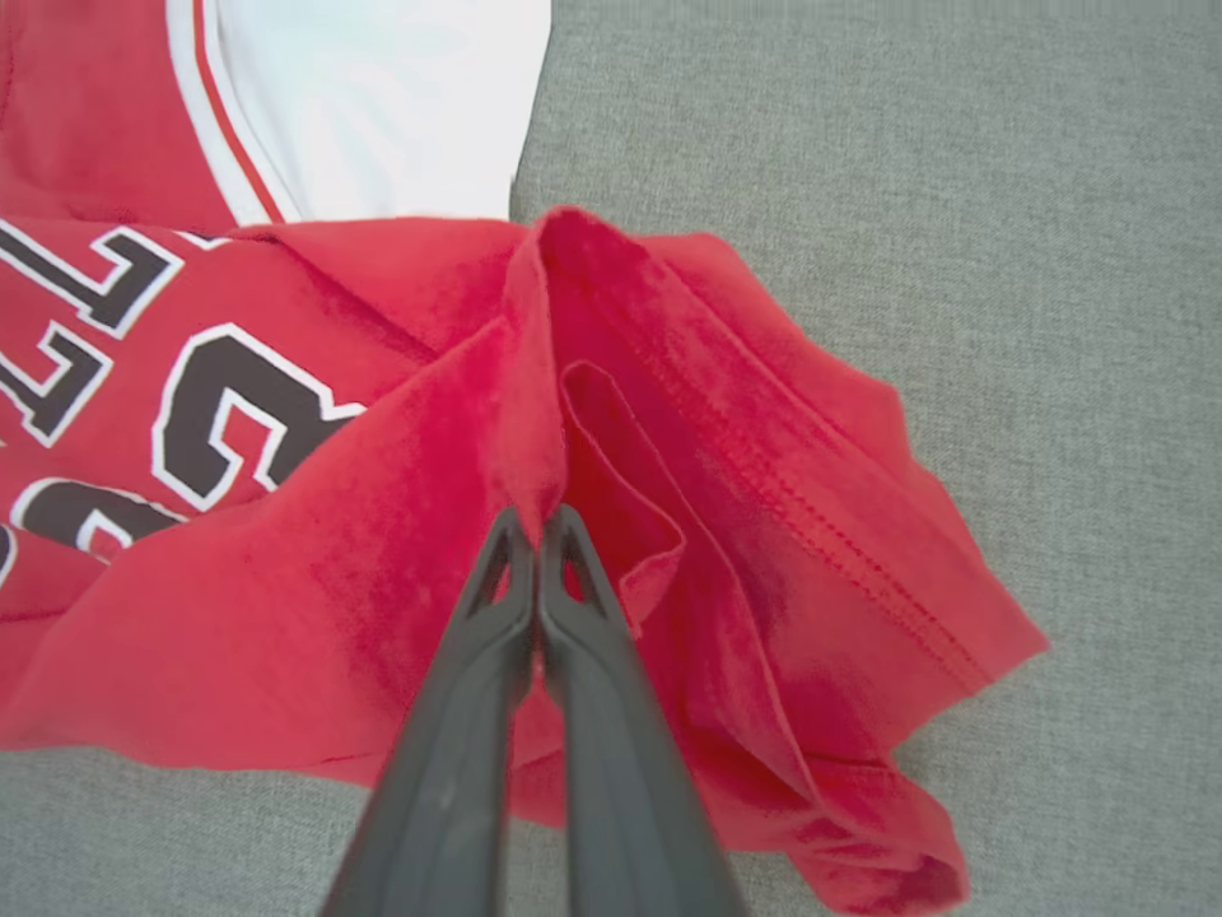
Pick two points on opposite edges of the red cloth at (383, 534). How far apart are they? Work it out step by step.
True size ≈ 12.5 cm
Edge pixels: (337, 778), (443, 222)
Size in the image = √((443 − 337)² + (778 − 222)²) = 566 px
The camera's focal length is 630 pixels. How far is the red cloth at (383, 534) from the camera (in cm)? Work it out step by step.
Distance from the camera = focal length × true size ÷ size in the image = 630 × 12.5 ÷ 566 = 13.9 cm
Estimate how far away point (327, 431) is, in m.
0.136
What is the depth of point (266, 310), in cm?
13.8
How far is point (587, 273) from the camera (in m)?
0.127
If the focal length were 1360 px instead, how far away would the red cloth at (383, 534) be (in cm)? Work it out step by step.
Distance from the camera = focal length × true size ÷ size in the image = 1360 × 12.5 ÷ 566 = 30.0 cm
